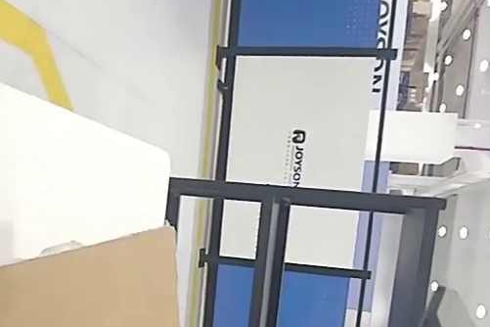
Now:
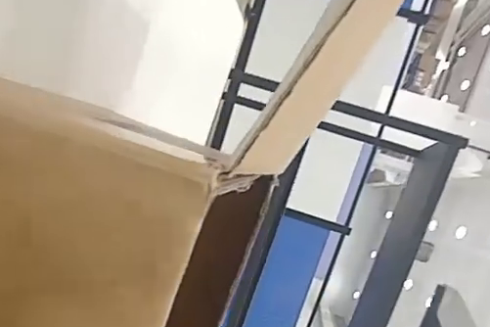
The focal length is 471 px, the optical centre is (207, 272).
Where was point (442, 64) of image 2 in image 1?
[432, 76]
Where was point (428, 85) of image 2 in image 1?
[423, 99]
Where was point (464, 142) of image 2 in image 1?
[443, 200]
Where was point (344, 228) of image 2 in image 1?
[366, 269]
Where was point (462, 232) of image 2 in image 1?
out of view
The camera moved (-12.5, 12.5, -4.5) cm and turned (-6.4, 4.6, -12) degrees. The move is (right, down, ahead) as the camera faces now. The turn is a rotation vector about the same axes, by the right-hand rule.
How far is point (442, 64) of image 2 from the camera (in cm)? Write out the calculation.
Same point in image 1: (432, 76)
Lens distortion: too large to triangulate
Estimated depth ≈ 624.9 cm
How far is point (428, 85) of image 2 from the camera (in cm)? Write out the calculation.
Same point in image 1: (423, 99)
Lens distortion: too large to triangulate
Estimated depth ≈ 631.4 cm
